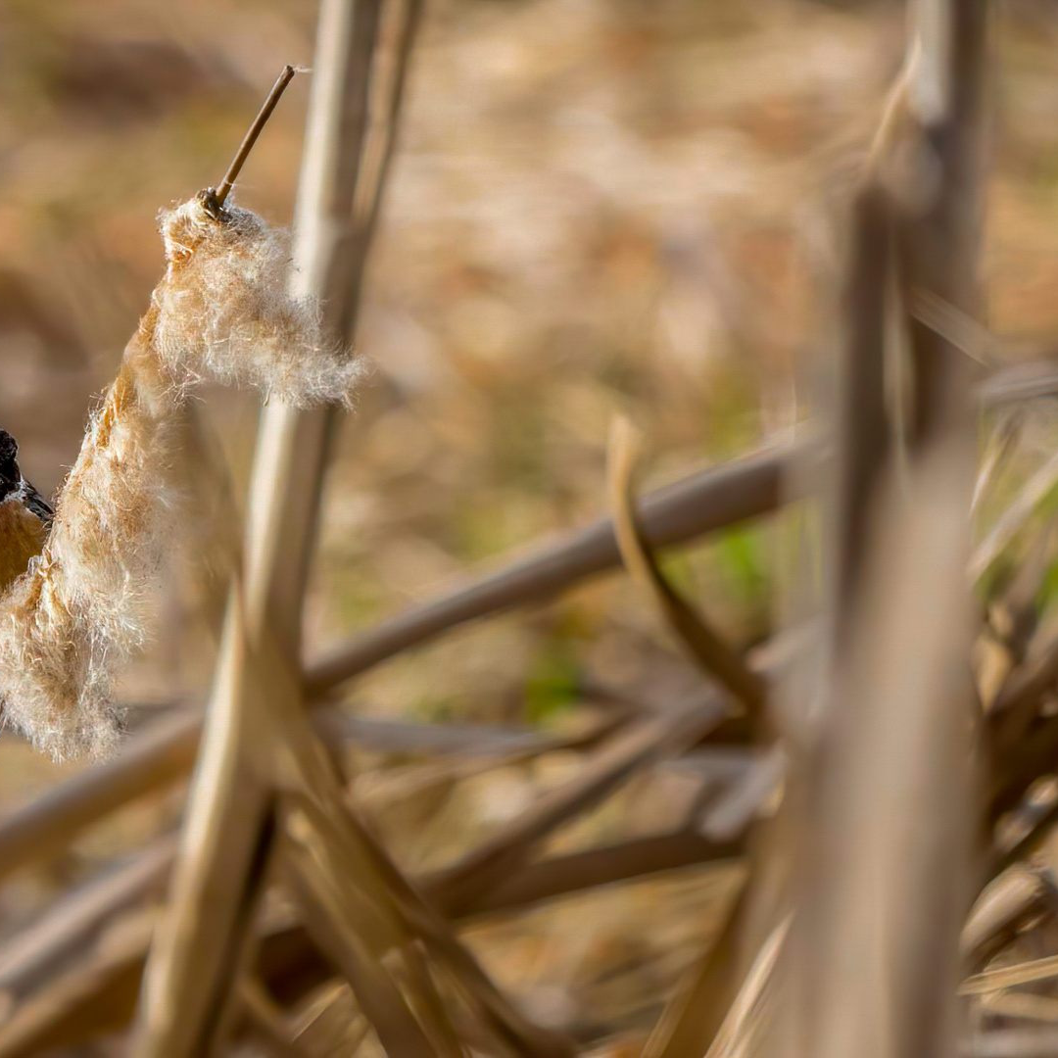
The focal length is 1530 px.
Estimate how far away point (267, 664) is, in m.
0.48
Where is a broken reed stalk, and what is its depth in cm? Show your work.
Location: (663, 588)
Edges: (614, 419), (749, 714)
Size in the image = √((749 - 614)² + (714 - 419)²) = 324 px
True size ≈ 13.0 cm
Depth = focal length × true size / size in the image = 1530 × 13.0 / 324 = 61.4 cm
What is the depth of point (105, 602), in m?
0.37
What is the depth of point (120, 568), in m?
0.37
